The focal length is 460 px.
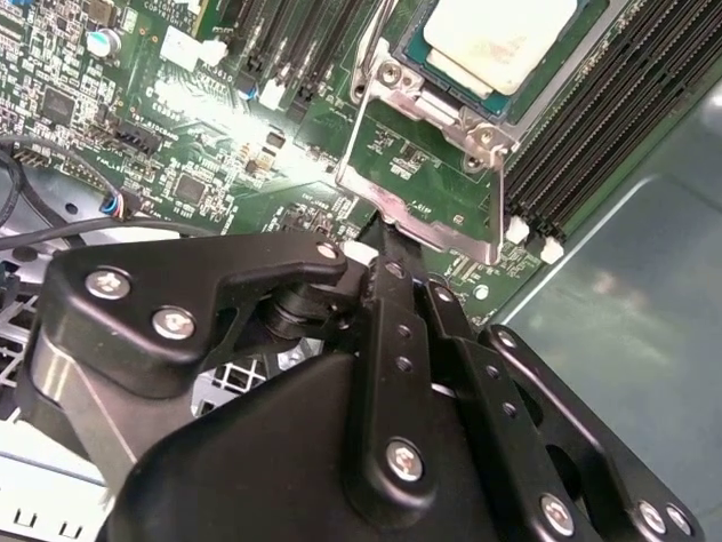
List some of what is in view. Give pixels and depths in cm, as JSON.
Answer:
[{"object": "cpu cover", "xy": [436, 110], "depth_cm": 17.7}]

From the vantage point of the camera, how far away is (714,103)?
0.580ft

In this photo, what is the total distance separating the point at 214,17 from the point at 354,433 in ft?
0.437

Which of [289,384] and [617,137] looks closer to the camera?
[289,384]

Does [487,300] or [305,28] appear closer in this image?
[305,28]

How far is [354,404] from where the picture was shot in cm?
7.4

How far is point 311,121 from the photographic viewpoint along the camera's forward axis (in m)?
0.184

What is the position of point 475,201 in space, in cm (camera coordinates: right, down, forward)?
(5.2, -3.1, 20.4)

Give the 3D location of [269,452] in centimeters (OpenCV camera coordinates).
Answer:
(-1.2, 2.5, 6.1)

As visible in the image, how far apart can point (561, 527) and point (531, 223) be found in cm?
15.3

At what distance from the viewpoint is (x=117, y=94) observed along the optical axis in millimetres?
177

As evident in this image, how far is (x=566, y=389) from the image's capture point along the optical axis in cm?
10.8

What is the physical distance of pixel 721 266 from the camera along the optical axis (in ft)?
0.482

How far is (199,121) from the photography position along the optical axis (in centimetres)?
18.3

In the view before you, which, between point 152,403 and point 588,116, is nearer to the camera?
point 152,403

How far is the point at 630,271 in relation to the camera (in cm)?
17.8

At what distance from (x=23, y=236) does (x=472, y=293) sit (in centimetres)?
20.5

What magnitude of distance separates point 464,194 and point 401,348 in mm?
130
